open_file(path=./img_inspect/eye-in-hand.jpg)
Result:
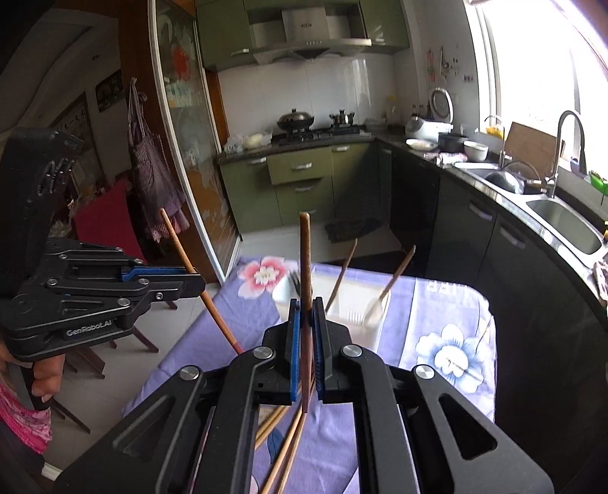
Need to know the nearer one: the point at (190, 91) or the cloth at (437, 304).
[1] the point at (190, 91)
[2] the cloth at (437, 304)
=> 2
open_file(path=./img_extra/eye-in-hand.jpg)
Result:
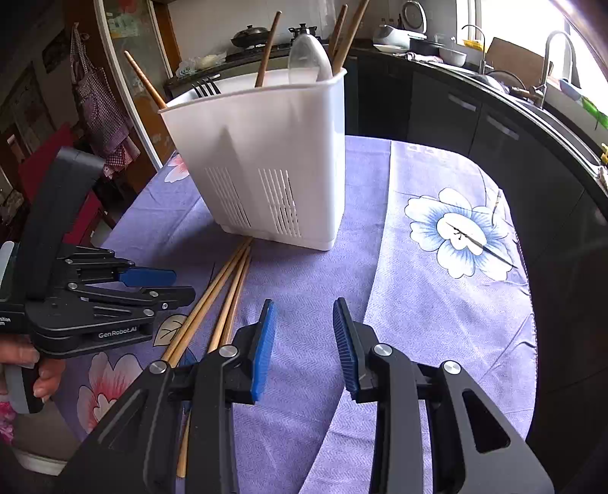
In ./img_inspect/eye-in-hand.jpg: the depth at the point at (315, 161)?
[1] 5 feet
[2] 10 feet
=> 1
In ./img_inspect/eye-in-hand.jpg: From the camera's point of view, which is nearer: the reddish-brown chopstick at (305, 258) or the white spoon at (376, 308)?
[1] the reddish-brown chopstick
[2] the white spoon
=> 1
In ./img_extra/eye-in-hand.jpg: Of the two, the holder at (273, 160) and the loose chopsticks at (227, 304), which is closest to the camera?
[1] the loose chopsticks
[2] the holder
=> 2
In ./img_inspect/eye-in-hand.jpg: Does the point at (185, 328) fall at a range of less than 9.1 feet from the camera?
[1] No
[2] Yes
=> 2
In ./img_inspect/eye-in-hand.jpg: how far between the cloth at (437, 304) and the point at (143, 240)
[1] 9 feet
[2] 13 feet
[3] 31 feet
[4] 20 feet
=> 1
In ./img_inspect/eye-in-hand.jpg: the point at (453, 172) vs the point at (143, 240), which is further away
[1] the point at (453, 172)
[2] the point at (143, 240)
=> 2
